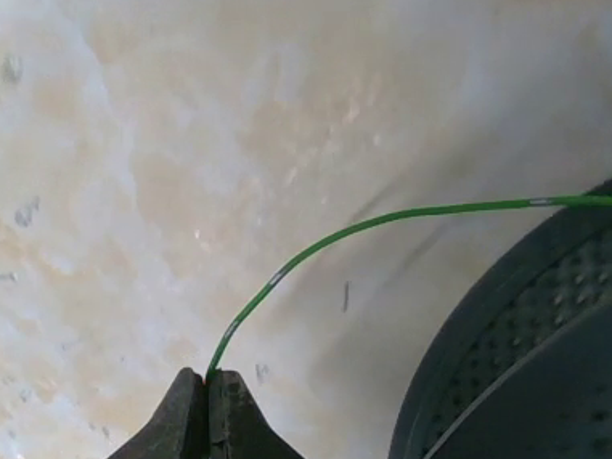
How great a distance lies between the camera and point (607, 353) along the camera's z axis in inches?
3.74

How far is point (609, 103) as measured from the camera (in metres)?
0.151

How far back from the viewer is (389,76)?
0.523ft

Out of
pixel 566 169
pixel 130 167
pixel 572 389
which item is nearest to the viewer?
pixel 572 389

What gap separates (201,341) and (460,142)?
0.083 metres

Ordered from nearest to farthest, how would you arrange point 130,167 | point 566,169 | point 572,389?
point 572,389 < point 566,169 < point 130,167

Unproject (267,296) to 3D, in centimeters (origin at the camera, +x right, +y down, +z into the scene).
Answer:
(-1.0, 1.7, 17.7)

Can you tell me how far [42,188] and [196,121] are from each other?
0.050 m

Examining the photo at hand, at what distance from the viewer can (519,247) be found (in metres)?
0.160

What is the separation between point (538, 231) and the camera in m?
0.159

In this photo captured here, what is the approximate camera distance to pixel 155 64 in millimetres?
171

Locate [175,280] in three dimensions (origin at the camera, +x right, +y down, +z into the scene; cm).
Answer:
(-3.5, 1.3, 18.2)

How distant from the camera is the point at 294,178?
16.9cm

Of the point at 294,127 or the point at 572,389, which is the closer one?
the point at 572,389

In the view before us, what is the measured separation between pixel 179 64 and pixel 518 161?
0.081m

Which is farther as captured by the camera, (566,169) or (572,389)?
(566,169)

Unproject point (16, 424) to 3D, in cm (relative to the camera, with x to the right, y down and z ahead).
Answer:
(-9.1, 6.1, 20.6)

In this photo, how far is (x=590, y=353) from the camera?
95 mm

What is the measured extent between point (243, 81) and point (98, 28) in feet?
0.131

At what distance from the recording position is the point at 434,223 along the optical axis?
0.538 feet

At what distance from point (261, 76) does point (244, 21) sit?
13mm

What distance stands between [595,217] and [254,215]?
76mm
